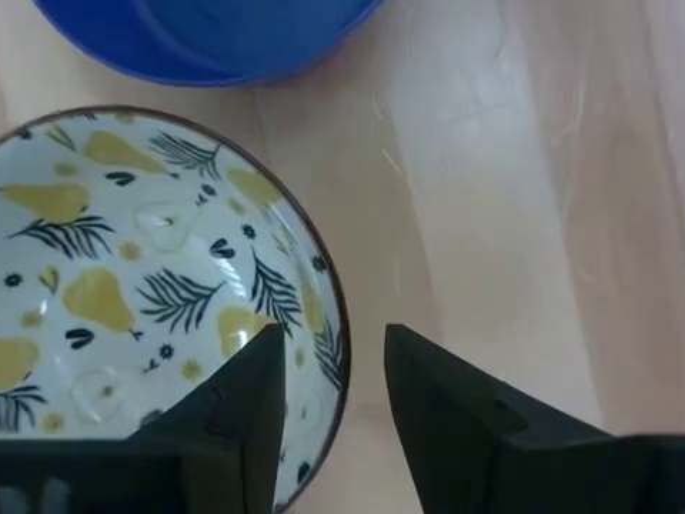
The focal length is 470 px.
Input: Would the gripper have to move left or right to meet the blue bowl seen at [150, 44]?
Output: Left.
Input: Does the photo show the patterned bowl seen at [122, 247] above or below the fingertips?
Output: Above.
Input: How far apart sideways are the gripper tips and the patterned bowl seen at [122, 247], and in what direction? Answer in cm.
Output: 6.0 cm to the left.
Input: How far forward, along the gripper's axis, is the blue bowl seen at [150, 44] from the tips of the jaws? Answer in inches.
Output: 2.8 in.
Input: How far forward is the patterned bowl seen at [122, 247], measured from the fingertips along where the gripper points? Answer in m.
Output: 0.032 m.
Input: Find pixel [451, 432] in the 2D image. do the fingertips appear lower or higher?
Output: Higher.
